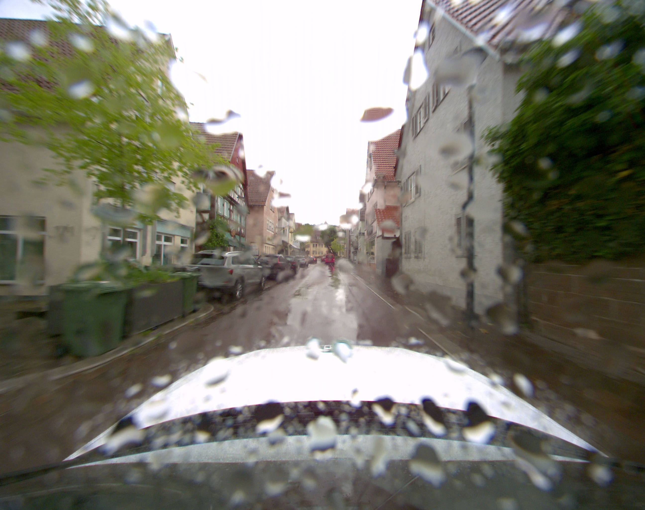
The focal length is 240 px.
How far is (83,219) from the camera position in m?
7.59

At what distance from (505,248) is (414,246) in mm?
5218

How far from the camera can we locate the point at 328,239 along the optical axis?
70498mm

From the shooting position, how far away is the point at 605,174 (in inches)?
121

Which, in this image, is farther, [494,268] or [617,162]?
[494,268]

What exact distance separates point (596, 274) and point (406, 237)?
807 centimetres

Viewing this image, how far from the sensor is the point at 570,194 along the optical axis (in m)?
3.49

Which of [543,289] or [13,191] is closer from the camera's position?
[543,289]

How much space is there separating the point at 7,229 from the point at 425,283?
14.1 m

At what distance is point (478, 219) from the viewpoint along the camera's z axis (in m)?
6.11

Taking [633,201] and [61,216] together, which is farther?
[61,216]

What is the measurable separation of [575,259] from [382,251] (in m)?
13.6

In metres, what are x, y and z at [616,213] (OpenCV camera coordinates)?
(3.68, -0.51, 3.07)

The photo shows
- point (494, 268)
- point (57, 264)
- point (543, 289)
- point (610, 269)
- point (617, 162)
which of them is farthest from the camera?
point (57, 264)

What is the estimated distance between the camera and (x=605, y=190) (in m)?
3.11

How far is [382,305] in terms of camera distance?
7286mm

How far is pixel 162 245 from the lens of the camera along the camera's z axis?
12107 mm

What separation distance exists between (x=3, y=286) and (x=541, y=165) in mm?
13792

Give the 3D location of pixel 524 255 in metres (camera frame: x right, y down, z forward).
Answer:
(3.81, 0.04, 4.66)

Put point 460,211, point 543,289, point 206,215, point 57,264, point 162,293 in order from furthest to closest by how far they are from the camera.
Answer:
point 206,215
point 57,264
point 460,211
point 162,293
point 543,289

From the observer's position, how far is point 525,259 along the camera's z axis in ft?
15.0

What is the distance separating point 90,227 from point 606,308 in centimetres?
1248

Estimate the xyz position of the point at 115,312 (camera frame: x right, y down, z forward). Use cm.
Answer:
(-331, 92, 377)
